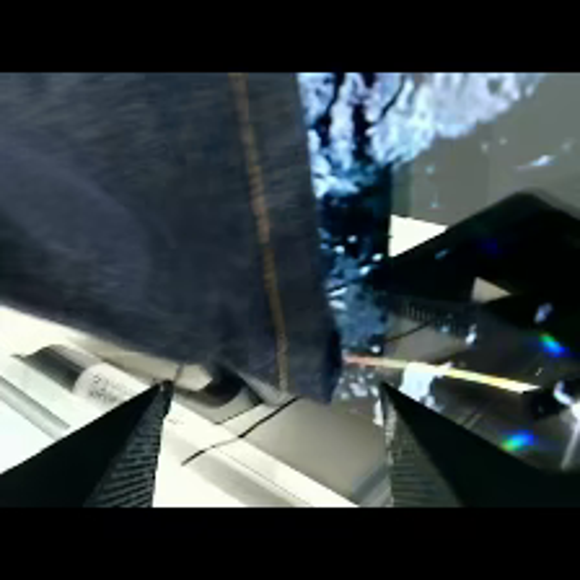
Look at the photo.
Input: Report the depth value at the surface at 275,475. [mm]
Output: Looks like 241 mm.
